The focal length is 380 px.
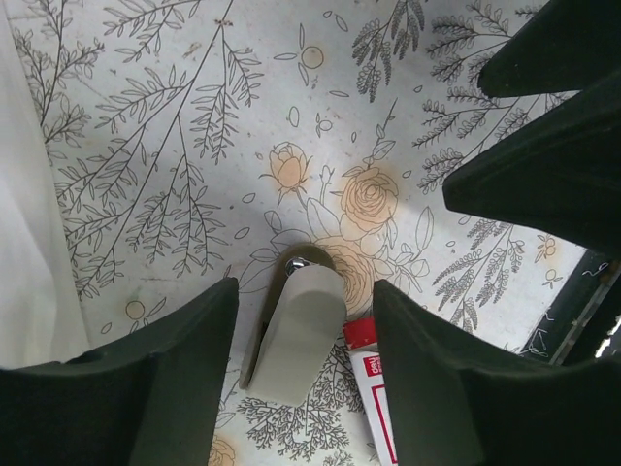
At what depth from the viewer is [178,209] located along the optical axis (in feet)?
0.52

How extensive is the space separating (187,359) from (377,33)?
0.15m

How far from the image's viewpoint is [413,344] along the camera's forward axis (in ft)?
0.29

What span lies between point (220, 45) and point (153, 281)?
102 mm

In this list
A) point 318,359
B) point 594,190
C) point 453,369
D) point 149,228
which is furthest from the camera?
point 149,228

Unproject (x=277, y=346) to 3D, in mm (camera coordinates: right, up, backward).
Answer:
(-13, -38, -133)

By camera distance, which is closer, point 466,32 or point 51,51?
point 51,51

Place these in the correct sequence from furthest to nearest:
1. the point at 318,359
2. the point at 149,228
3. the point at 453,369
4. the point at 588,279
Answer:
the point at 588,279, the point at 149,228, the point at 318,359, the point at 453,369

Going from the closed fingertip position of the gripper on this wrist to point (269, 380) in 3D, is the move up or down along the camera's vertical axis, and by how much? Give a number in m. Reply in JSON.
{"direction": "down", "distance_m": 0.035}

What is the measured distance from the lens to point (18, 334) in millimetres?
123

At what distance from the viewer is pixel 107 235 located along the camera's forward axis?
0.513 ft

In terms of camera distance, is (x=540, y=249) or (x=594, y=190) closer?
(x=594, y=190)

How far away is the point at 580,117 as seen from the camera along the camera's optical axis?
0.08 metres

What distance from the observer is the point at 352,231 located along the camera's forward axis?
172 millimetres

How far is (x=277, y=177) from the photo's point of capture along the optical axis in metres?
0.16

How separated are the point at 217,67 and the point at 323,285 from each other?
9.9 centimetres

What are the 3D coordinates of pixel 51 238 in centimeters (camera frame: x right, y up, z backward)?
(-9.3, 0.0, -13.4)

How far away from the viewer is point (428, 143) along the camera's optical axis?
0.17 m

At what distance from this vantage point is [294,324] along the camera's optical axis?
12.8cm

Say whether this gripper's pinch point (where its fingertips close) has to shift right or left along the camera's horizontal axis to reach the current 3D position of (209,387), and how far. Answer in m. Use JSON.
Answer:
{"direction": "left", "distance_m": 0.026}

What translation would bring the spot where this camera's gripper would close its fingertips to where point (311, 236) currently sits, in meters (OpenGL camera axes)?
(0.003, 0.019, -0.020)

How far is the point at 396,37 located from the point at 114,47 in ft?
0.38

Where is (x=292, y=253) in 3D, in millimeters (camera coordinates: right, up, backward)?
(-9, -7, -169)

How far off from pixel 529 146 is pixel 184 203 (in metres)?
0.13

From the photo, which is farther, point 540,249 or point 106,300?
point 540,249

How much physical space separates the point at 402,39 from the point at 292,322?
0.419ft

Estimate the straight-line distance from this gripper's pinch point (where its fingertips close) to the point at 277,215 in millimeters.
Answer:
35
